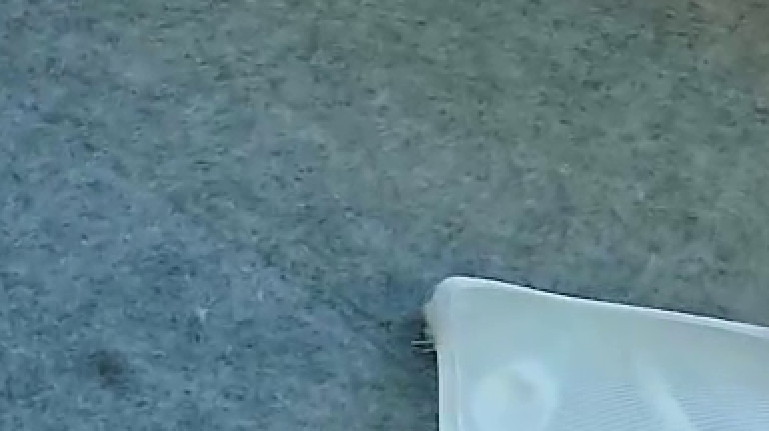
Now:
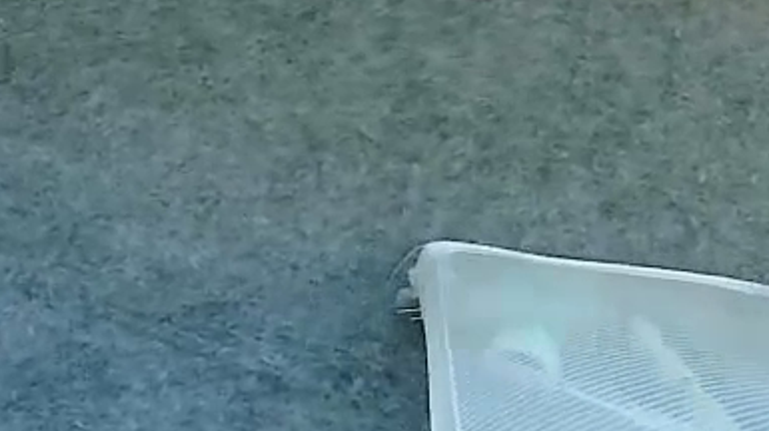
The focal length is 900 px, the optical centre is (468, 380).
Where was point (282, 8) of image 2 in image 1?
[573, 67]
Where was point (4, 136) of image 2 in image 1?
[289, 108]
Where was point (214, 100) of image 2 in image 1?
[486, 134]
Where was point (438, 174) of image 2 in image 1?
[676, 268]
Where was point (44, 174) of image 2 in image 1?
[314, 154]
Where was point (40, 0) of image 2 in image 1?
out of view
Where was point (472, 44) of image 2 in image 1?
[743, 154]
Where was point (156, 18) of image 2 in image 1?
[455, 42]
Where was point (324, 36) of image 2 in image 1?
[604, 105]
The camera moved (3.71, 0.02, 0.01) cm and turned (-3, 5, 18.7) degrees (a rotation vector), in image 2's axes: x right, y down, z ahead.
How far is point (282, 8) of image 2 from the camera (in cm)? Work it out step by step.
In image 1: (573, 67)
Lens distortion: small
Without the rotation = (573, 67) rotated by (3, -5, -18.7) degrees = (381, 10)
Disparity in x = 381 - 282 = 99 px
Pixels from centre = 381 - 468 = -87 px
Depth = (focal length · move right - pixels from centre · move ahead) / disparity = (900 · 3.71 - (-87) · 0.01) / 99 = (3339 - (-0.87)) / 99 = 3339.87 / 99 = 33.7 cm
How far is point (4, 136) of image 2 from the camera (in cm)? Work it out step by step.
In image 1: (289, 108)
Lens distortion: small
Without the rotation = (289, 108) rotated by (3, -5, -18.7) degrees = (114, 137)
Disparity in x = 114 - 4 = 110 px
Pixels from centre = 114 - 468 = -354 px
Depth = (focal length · move right - pixels from centre · move ahead) / disparity = (900 · 3.71 - (-354) · 0.01) / 110 = (3339 - (-3.54)) / 110 = 3342.54 / 110 = 30.4 cm
